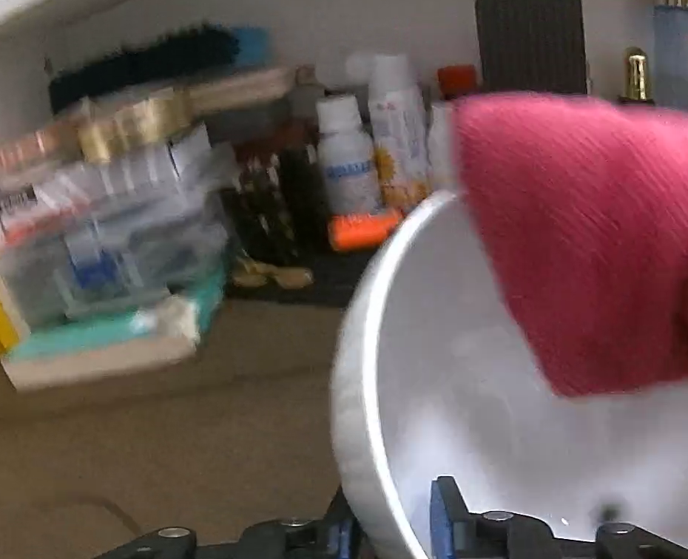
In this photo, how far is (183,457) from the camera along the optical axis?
23.5 cm

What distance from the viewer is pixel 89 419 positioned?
10.78 inches

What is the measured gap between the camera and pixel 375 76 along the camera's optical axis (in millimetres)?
375

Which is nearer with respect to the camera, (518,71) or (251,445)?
(251,445)

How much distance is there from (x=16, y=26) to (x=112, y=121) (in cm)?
12.5

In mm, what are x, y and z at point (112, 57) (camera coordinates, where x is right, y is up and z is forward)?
(-188, 184, 394)

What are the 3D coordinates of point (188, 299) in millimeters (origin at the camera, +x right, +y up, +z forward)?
(-95, -10, 327)

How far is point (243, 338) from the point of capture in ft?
1.03

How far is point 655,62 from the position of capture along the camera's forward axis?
0.39 metres

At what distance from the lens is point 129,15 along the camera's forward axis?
41.9cm

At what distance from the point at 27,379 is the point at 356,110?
0.967 ft

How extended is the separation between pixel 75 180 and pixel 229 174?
0.10 metres

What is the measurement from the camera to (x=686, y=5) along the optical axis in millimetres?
346

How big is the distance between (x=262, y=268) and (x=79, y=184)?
0.13m

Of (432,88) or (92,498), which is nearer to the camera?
(92,498)

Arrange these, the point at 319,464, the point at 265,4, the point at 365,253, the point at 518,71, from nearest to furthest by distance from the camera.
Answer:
the point at 319,464 < the point at 518,71 < the point at 365,253 < the point at 265,4

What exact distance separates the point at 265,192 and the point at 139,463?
18.3cm

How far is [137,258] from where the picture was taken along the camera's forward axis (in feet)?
1.06

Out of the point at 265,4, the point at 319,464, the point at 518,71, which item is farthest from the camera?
the point at 265,4

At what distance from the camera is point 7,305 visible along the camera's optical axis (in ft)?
1.14

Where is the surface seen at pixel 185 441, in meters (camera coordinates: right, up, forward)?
(-0.076, -0.074, 0.244)

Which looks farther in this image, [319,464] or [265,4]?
[265,4]

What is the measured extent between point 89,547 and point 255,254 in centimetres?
21.5
